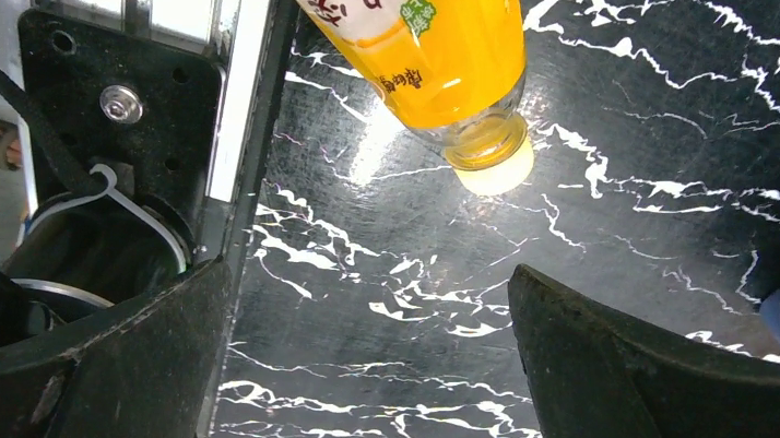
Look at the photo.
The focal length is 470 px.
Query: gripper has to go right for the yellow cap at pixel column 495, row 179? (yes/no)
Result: yes
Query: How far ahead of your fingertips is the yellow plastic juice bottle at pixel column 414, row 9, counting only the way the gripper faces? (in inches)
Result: 1.0 in
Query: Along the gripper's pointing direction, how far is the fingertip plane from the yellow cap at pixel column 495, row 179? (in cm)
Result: 3.7 cm
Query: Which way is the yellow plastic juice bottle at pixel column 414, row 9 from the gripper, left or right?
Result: right
